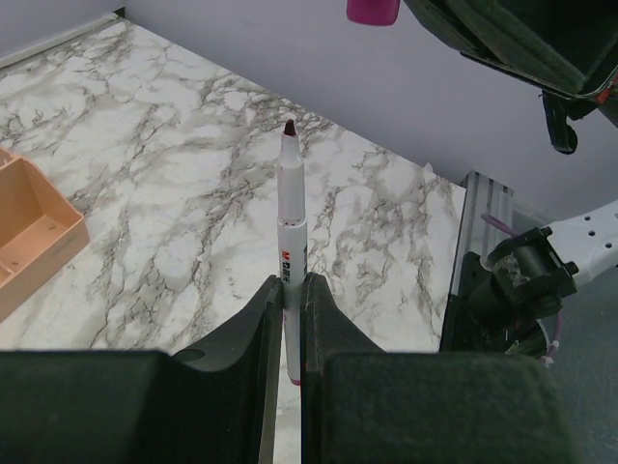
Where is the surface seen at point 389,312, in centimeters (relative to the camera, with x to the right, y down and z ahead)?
(9.7, 9.6, 47.9)

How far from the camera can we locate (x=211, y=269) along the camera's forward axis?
17.46 inches

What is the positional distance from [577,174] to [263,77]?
58.7 centimetres

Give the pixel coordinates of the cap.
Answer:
[373,10]

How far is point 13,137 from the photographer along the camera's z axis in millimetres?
473

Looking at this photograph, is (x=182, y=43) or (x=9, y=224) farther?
(x=182, y=43)

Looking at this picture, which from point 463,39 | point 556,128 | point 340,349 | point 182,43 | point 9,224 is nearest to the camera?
point 340,349

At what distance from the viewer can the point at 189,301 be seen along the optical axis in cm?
41.3

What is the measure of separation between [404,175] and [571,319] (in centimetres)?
33.6

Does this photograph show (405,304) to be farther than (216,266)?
Yes

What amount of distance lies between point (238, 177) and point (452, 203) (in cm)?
36.3

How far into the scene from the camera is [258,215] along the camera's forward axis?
0.511 metres

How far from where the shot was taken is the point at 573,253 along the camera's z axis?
388mm

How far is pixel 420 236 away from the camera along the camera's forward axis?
0.577m

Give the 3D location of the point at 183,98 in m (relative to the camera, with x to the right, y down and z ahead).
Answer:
(-0.209, -0.225, 0.612)

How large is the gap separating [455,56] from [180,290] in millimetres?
525

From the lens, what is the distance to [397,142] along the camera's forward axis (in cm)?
71.6

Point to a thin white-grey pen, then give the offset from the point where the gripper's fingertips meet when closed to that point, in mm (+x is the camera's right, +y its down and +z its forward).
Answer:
[291,217], offset (0, -24, -30)

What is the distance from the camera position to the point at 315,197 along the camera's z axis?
562mm
